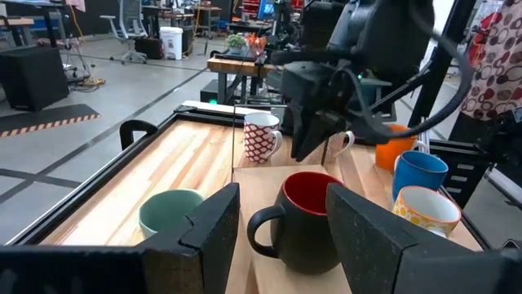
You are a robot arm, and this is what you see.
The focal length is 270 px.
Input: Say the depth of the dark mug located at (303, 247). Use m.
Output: 0.295 m.
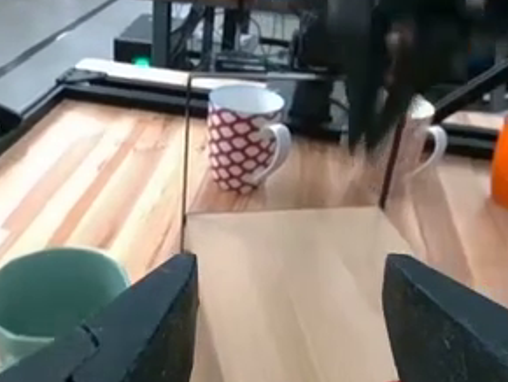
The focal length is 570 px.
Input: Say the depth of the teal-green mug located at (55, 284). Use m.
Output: 0.389 m.
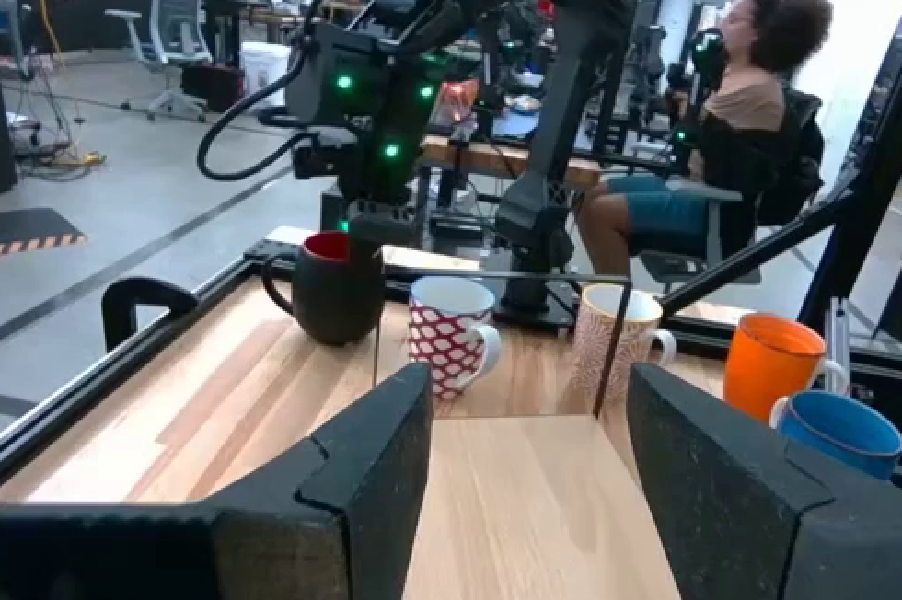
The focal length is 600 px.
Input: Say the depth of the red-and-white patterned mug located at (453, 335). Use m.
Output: 0.568 m.
